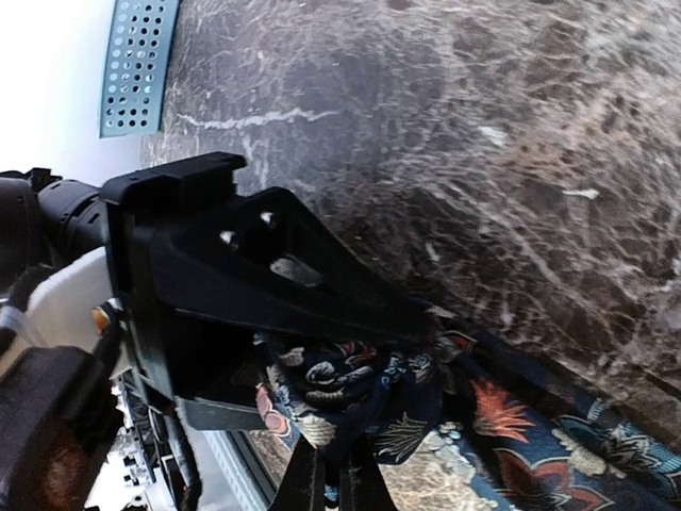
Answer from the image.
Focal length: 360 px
Depth-wise, of pixel (x=600, y=282) and pixel (x=434, y=88), the nearer is pixel (x=600, y=282).
Depth-wise, of pixel (x=412, y=430) and pixel (x=187, y=137), the nearer is pixel (x=412, y=430).
Depth-wise, of pixel (x=370, y=120) and pixel (x=457, y=209), the nearer is pixel (x=457, y=209).
